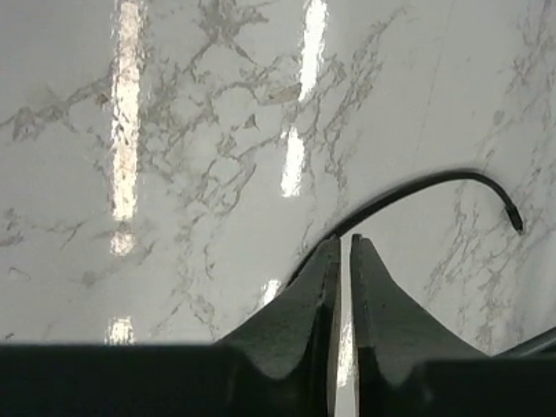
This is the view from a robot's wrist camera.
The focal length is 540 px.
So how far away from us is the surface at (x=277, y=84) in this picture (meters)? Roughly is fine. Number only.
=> 0.28
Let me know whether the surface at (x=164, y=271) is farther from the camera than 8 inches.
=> yes
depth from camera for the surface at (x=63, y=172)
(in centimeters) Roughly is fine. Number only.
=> 25
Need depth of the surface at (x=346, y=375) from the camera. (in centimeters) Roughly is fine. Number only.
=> 12
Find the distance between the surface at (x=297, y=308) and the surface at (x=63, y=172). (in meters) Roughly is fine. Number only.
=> 0.18
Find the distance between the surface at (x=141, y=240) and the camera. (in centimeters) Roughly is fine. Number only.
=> 28
